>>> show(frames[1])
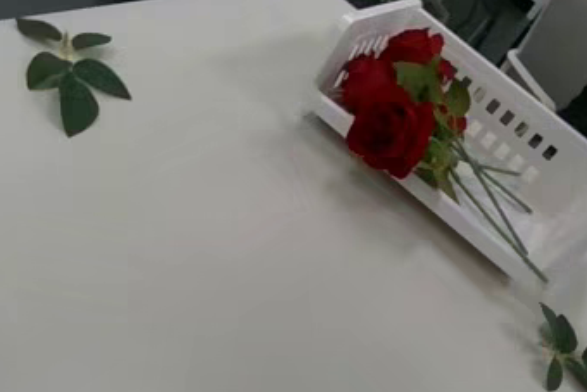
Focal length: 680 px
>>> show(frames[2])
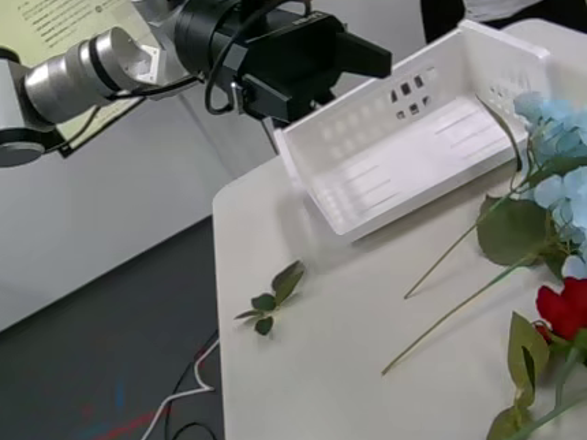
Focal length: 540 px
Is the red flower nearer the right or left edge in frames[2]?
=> Right
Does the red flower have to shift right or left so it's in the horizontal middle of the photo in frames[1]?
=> Left
